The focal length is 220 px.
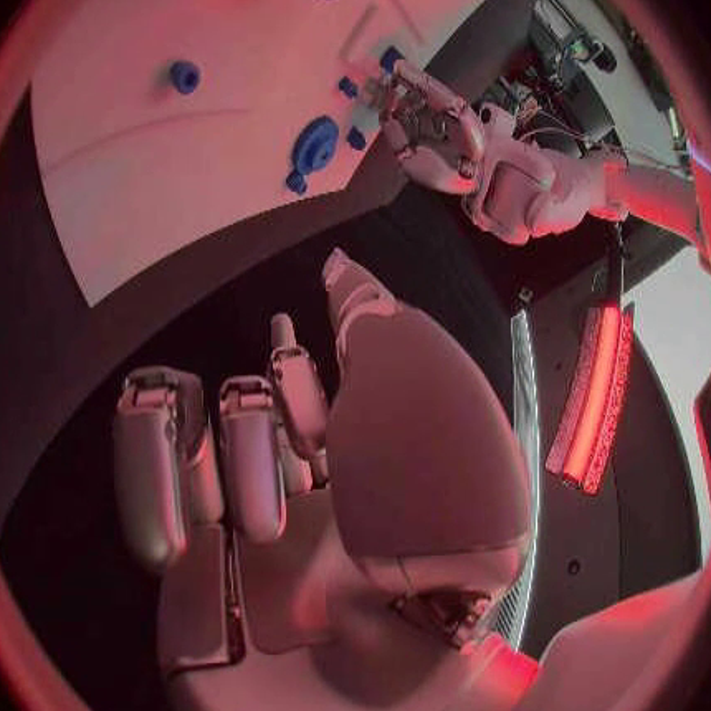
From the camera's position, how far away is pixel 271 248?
351mm

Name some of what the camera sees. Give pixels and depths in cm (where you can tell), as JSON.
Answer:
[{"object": "blue disc", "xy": [313, 143], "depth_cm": 19.2}, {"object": "dark table", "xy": [55, 455]}]

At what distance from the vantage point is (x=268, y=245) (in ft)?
1.100

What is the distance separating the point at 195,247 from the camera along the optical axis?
0.192 m

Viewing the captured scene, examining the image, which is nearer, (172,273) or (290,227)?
(172,273)

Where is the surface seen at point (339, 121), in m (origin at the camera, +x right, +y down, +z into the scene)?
(-0.016, -0.222, 0.208)

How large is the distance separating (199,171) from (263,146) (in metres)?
0.064

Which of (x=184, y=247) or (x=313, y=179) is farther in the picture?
(x=313, y=179)

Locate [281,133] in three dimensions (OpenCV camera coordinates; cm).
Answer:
(-6.8, -16.9, 16.4)

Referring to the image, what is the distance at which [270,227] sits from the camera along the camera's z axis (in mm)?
295

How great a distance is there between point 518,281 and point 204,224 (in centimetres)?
264.1

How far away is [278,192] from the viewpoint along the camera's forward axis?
23.6 cm

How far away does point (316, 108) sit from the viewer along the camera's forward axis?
0.549 ft

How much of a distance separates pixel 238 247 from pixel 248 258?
0.048m

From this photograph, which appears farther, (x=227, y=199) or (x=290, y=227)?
(x=290, y=227)

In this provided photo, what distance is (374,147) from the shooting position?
0.329 m

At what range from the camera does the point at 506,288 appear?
2056 mm

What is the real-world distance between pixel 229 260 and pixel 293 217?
0.122 metres
